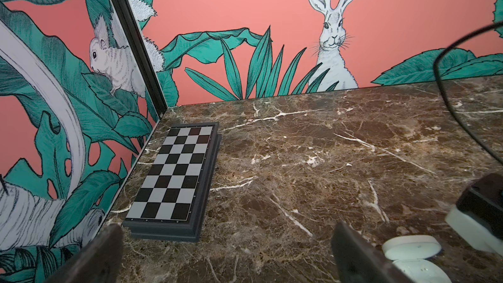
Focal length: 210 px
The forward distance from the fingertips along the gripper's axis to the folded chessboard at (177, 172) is 27 cm.
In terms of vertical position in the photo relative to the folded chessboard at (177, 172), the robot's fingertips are further down.
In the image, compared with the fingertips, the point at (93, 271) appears lower.
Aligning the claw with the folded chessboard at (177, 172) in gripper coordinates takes 9 cm left and 20 cm down.
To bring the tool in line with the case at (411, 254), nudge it right.
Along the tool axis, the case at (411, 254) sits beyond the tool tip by 10 cm.
